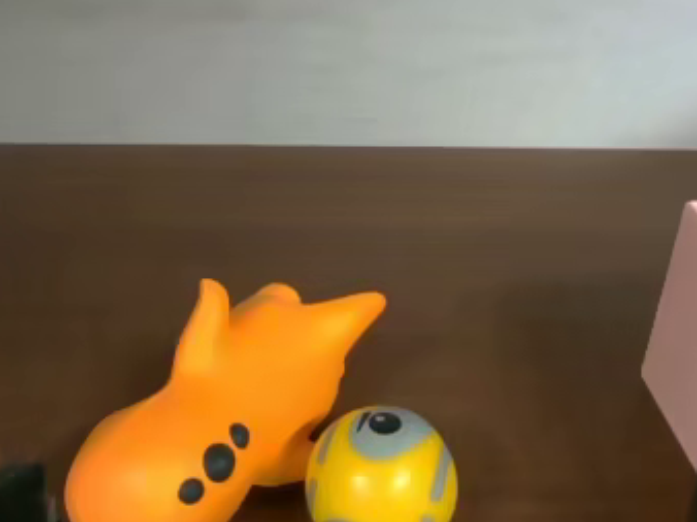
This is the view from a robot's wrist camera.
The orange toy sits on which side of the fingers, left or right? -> From what I can see, left.
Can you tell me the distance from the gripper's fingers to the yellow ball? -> It's 5.8 in.
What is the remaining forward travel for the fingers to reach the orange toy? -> 4.8 in along the approach axis.
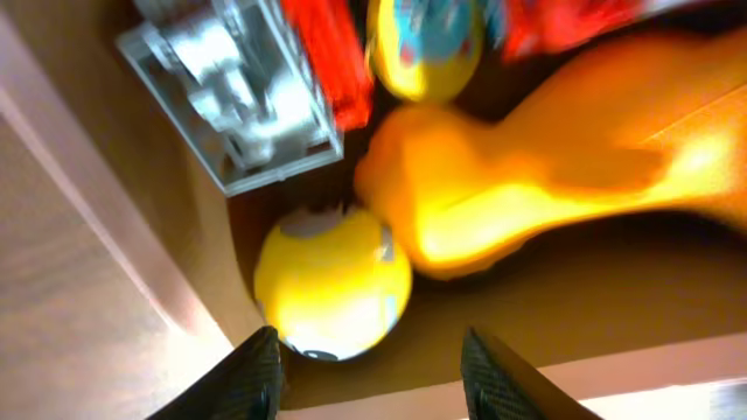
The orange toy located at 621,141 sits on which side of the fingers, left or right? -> From what I can see, right.
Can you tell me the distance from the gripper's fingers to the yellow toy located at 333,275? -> It's 1.5 in.
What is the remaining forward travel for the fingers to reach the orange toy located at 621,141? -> 1.6 in along the approach axis.
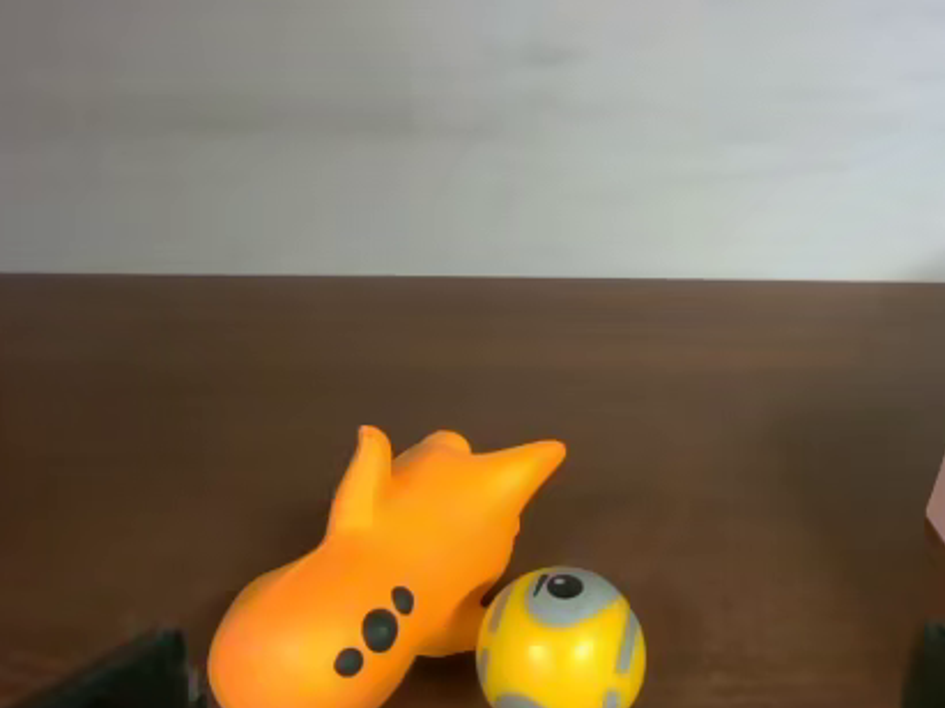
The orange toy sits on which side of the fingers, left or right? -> From what I can see, left.
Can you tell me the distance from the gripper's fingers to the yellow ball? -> It's 5.8 in.
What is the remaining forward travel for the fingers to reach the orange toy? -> 4.8 in along the approach axis.
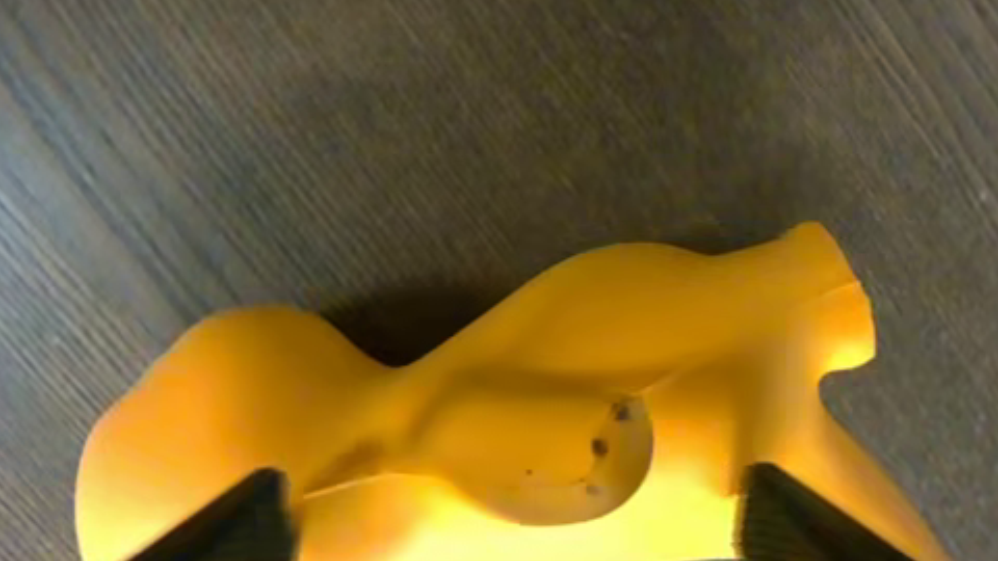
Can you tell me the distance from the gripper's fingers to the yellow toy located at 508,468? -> It's 0.3 in.
